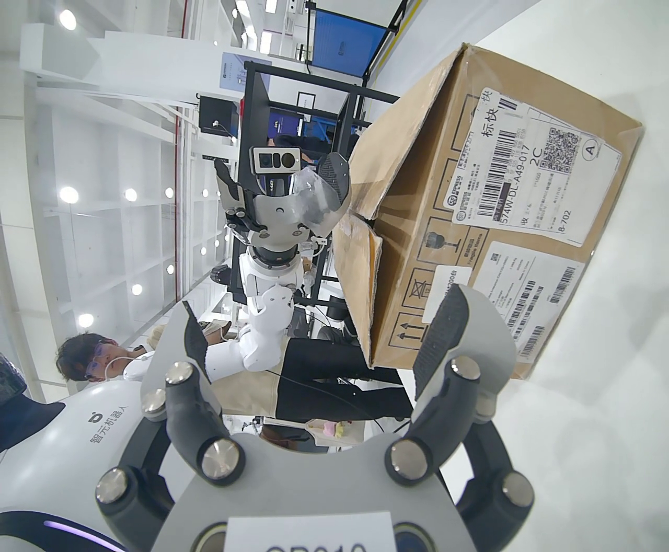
Estimate the distance from the camera to the surface at <500, 67>. Round it. Write numbers in words.
Answer: fifteen centimetres
Figure out whether the surface at <411, 299> or the surface at <311, 342> is nearer the camera.
Answer: the surface at <411, 299>
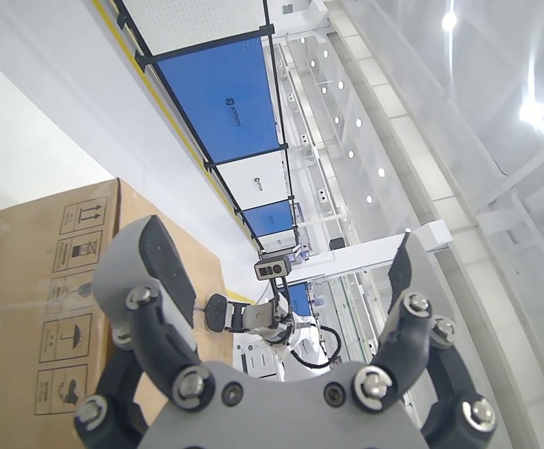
Estimate the distance from the camera to the box at <18, 310>. Round it. Write numbers in words.
Answer: twenty-one centimetres
Figure out whether the surface at <105, 427> or the surface at <233, 149> is nearer the camera.
Answer: the surface at <105, 427>
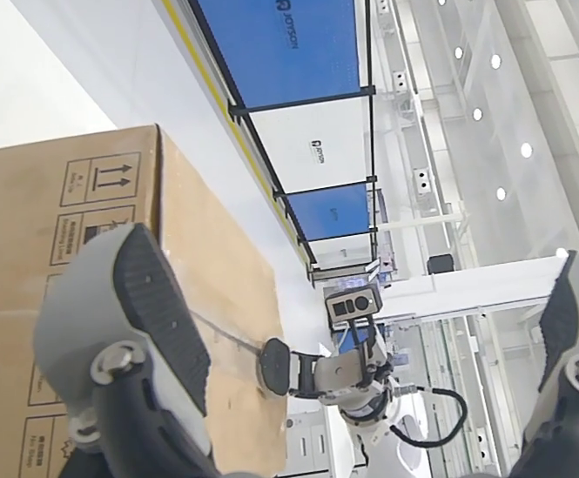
Estimate the distance from the camera to the surface at <350, 419>. Round it. Write numbers in words.
Answer: forty-nine centimetres
Figure out whether the box at <13, 333> or the surface at <370, 79> is nearer the camera.
Answer: the box at <13, 333>
